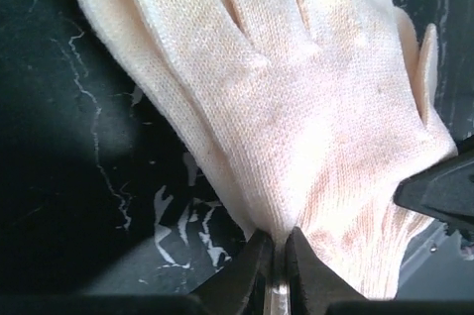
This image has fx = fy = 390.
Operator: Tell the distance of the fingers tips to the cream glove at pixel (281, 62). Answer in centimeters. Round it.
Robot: 6
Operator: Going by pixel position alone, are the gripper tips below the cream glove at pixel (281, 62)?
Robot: yes
